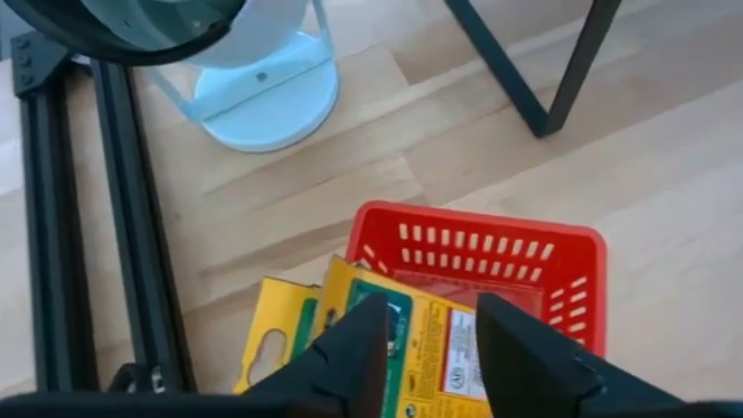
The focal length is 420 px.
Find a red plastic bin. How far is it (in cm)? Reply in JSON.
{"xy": [461, 254], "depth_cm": 22.1}
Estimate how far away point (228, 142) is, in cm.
28.8
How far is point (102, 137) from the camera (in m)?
0.29
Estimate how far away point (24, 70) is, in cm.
31.2
